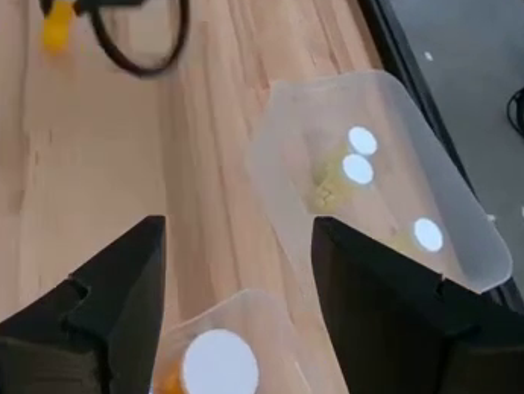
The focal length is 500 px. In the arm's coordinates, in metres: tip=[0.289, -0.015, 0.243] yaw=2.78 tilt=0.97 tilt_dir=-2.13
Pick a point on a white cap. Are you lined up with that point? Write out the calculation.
White cap: at (220, 368)
Spot straight below the gripper: (106, 391)
Error right in the picture: about 0.055 m
Error up in the picture: about 0.005 m
Picture right, in the arm's axes = (cos(yaw), sin(yaw)) = (cos(2.78), sin(2.78)) = (-0.935, 0.354)
Picture up, in the arm's axes = (-sin(yaw), cos(yaw)) = (-0.354, -0.935)
Move = error right * picture right + error up * picture up = 0.055 * (-0.935, 0.354) + 0.005 * (-0.354, -0.935) = (-0.053, 0.015) m
Goal = tip + move = (0.289, -0.015) + (-0.053, 0.015) = (0.236, 0.000) m
Length of the move = sqrt((-0.053)^2 + 0.015^2) = 0.055 m
Lined up (within 0.02 m)? 0.055 >= 0.02, so no
